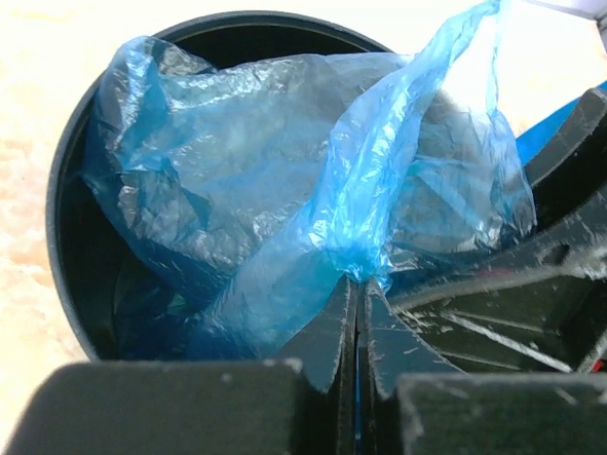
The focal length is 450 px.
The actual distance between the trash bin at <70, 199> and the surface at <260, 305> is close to 0.090 m.
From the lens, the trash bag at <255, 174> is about 0.194 m away.
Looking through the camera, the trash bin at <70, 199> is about 0.187 m away.
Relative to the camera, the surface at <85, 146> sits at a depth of 0.191 m.
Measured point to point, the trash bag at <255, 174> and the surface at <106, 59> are 0.368 m apart.
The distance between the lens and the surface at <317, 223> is 0.144 m.
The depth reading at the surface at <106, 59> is 0.478 m.
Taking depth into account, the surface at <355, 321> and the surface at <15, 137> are 0.435 m apart.
